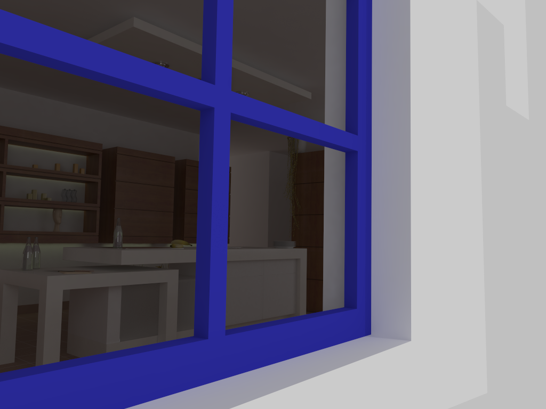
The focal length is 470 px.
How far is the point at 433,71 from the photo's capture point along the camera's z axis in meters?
1.03

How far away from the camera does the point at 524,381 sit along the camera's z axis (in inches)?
61.5

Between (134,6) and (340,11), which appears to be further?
(134,6)

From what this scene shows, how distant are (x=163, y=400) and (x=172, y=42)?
3.41m

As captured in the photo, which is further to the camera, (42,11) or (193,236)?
(193,236)

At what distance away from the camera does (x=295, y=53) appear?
161 inches

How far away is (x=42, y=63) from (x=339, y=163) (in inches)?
26.0

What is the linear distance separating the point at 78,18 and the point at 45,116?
7.95 feet

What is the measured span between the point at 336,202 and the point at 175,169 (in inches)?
239

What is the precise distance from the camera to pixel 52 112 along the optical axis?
563 cm

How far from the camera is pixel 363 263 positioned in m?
0.93

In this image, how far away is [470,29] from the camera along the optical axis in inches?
48.7

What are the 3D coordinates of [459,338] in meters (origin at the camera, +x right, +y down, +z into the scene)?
(0.43, 0.31, 1.10)

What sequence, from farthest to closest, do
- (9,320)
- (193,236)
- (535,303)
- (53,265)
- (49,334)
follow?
(193,236) > (53,265) > (9,320) > (49,334) > (535,303)

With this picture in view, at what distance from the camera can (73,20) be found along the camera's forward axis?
11.6 ft

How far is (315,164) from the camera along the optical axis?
233 inches

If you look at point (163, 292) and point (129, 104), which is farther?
point (129, 104)

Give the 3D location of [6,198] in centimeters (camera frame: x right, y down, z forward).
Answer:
(-274, -6, 486)

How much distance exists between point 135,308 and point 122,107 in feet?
10.8

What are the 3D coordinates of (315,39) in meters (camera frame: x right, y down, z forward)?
(0.34, -1.33, 3.79)

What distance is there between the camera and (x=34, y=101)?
17.9 ft

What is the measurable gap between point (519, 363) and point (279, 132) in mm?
1241

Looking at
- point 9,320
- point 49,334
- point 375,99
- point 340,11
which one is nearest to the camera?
point 375,99
